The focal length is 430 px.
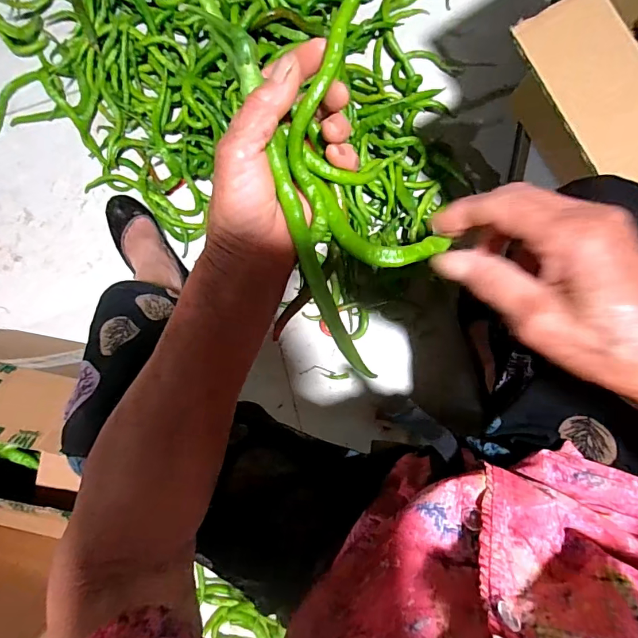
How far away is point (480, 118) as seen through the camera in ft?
2.378

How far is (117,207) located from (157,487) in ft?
1.907

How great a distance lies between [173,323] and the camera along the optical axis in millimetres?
271

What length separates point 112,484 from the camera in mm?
257

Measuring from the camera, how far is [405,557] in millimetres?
283

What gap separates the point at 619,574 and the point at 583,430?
0.111 meters

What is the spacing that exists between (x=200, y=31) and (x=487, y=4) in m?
0.490

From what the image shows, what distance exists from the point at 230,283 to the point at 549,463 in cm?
31.2

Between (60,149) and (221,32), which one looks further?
(60,149)

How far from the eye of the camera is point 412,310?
70.7cm

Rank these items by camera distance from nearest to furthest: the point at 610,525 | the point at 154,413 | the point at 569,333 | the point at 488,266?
the point at 569,333, the point at 488,266, the point at 154,413, the point at 610,525

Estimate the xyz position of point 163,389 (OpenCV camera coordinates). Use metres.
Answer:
(-0.096, 0.044, 0.265)

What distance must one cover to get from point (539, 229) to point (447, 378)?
0.530 m

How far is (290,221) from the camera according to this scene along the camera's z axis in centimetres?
26.4

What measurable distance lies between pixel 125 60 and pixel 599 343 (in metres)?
0.818

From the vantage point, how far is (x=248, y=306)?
277 millimetres

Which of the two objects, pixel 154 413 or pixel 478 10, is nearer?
pixel 154 413

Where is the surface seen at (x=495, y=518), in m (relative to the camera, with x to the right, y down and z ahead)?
(0.128, 0.144, 0.308)

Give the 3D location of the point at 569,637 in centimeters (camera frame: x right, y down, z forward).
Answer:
(13.7, 17.4, 23.3)

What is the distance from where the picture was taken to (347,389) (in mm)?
727

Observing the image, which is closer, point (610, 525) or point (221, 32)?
point (221, 32)

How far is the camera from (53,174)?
76.5cm

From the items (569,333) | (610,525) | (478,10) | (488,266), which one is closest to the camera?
(569,333)
